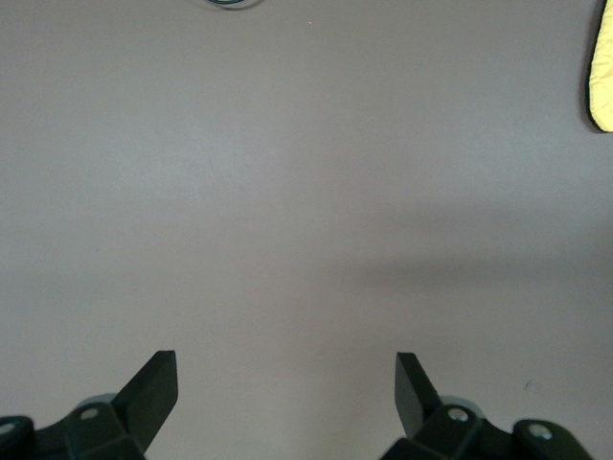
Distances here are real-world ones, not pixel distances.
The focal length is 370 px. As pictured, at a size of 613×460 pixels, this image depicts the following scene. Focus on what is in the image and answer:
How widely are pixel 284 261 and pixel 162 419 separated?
1.532ft

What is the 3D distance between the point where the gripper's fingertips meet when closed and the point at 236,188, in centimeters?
45.5

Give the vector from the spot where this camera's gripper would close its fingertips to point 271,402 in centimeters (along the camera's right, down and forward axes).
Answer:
(-5.5, 22.6, 47.0)

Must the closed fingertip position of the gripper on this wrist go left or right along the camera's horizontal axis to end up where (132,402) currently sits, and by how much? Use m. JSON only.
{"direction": "left", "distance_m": 0.045}

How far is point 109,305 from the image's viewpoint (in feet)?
2.017

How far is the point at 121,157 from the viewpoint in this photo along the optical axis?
0.582 metres

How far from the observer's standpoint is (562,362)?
2.034 ft

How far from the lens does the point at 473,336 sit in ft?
2.017

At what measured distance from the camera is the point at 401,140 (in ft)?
1.881

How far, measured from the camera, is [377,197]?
1.920 ft

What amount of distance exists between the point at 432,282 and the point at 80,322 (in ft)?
1.933

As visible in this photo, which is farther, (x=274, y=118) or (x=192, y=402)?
(x=192, y=402)

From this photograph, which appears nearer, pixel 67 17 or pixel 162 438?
pixel 67 17

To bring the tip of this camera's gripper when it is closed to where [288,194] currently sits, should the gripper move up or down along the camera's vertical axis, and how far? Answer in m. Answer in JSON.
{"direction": "up", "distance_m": 0.125}

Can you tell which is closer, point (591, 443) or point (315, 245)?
point (315, 245)

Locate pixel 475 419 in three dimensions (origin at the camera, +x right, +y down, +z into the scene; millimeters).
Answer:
(46, 52, 103)

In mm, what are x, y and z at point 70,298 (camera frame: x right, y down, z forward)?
(-399, 107, 614)

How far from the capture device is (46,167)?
58.5 centimetres

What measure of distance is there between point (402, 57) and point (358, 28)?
0.259 ft

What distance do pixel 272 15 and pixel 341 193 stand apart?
0.285 meters

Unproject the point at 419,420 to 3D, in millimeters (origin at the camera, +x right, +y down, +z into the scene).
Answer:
(35, 60, 119)

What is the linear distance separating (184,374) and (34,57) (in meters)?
0.553

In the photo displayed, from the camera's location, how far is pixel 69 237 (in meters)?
0.600

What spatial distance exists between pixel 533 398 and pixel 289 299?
1.476 ft

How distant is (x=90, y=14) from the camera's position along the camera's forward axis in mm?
554
